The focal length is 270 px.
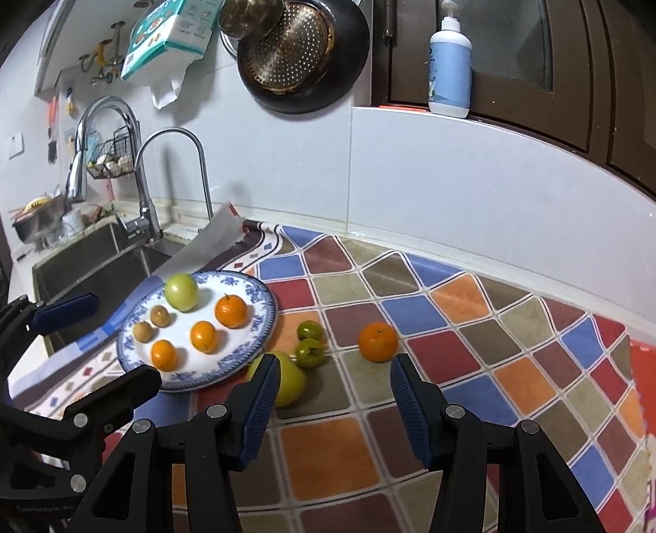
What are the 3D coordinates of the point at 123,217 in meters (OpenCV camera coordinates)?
(-0.735, -0.191, 0.749)

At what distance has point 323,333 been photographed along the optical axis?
0.303 metres

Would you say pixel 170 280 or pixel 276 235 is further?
pixel 276 235

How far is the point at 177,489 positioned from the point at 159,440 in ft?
0.527

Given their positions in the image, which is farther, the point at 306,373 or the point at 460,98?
the point at 460,98

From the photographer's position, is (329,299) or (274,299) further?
(329,299)

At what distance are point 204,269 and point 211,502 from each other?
0.440 metres

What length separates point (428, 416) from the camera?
0.233 ft

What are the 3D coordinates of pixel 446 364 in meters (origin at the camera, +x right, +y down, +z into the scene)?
(0.129, 0.105, 0.259)

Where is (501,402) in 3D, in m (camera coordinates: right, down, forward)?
(0.179, 0.136, 0.208)

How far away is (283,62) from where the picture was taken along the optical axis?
302 mm

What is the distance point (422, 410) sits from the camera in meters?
0.075

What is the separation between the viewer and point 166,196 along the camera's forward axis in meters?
0.648

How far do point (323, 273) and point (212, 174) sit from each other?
343 millimetres

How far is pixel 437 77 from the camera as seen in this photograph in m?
0.274

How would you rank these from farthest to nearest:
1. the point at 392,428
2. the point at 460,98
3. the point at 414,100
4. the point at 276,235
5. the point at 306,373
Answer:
the point at 276,235, the point at 414,100, the point at 460,98, the point at 306,373, the point at 392,428

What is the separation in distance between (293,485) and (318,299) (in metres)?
0.239

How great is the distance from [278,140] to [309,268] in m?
0.227

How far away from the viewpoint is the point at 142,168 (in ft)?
1.647

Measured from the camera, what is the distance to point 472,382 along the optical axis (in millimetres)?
234

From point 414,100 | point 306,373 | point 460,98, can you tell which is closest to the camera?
point 306,373

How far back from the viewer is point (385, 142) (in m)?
0.345

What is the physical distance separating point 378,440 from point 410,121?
37.2 cm
